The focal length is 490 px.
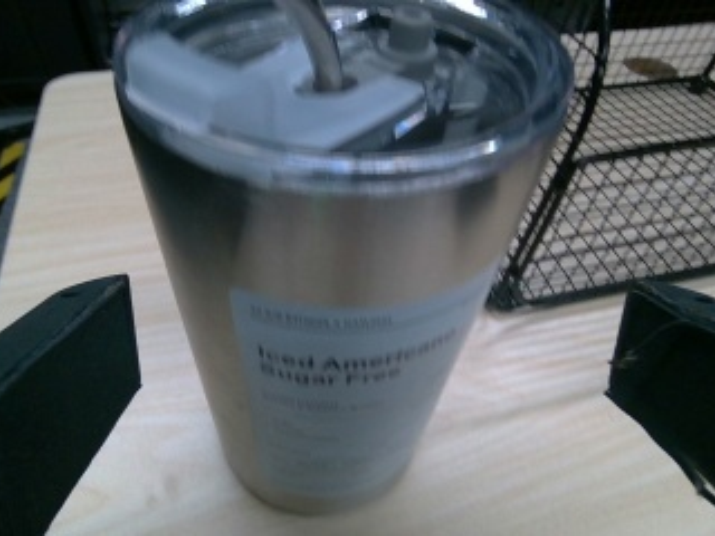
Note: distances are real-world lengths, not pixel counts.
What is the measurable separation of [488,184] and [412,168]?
15mm

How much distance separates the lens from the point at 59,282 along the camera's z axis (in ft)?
0.83

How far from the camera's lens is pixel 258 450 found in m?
0.15

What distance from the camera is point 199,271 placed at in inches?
3.72

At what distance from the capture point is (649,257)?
0.990ft

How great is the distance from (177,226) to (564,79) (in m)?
0.08

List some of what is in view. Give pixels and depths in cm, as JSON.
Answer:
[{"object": "tumbler", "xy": [338, 257], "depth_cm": 8.2}]

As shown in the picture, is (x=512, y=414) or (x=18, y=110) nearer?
(x=512, y=414)

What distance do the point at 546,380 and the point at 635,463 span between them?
48 millimetres

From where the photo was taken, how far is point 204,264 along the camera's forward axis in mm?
92

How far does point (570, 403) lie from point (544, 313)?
52 millimetres

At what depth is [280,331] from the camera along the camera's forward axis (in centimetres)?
9.9

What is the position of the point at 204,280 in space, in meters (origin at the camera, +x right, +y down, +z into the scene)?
(-0.031, 0.002, 0.096)

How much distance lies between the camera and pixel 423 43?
0.386 ft

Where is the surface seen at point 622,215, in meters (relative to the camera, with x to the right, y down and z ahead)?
(0.172, -0.034, 0.325)

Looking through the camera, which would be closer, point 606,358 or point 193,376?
point 193,376

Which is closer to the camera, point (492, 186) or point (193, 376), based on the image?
point (492, 186)

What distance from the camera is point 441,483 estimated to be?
203 mm
